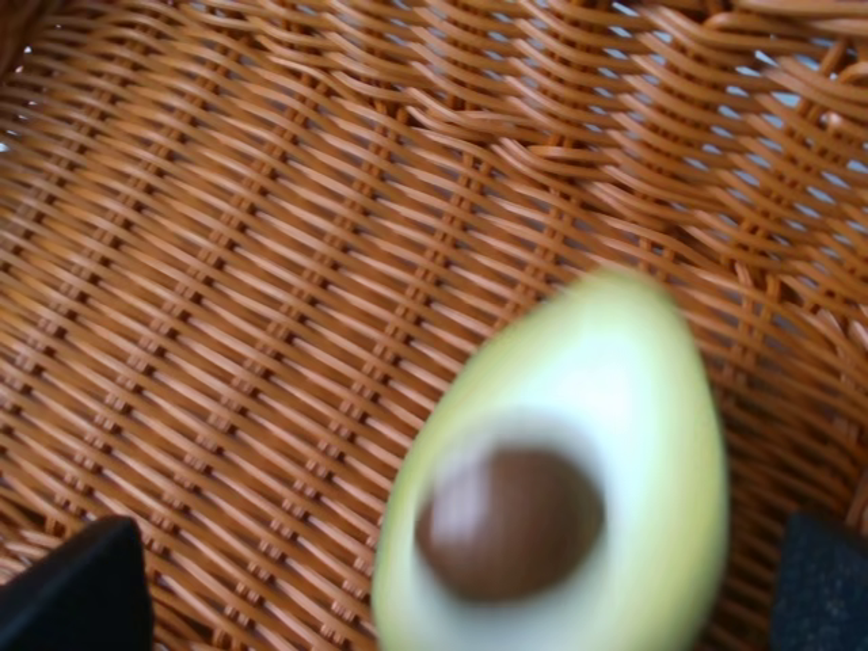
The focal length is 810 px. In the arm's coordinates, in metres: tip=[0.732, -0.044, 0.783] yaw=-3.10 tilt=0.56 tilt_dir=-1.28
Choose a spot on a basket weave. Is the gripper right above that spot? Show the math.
Basket weave: pixel (271, 244)
Going straight down, the gripper lands at: (494, 512)
Gap right in the image ≈ -0.053 m
Gap up in the image ≈ 0.063 m
Image right, in the arm's axes = (cos(yaw), sin(yaw)) = (cos(-3.10), sin(-3.10)) = (-0.999, -0.042)
Image up, in the arm's axes = (-sin(yaw), cos(yaw)) = (0.042, -0.999)
Move = gap right × image right + gap up × image up = -0.053 × (-0.999, -0.042) + 0.063 × (0.042, -0.999) = (0.056, -0.061) m
Goal = tip + move = (0.732, -0.044) + (0.056, -0.061) = (0.788, -0.105) m
Distance to move = √(0.056² + (-0.061)²) = 0.083 m
Lined up (within 0.02 m)? 0.083 ≥ 0.02, so no
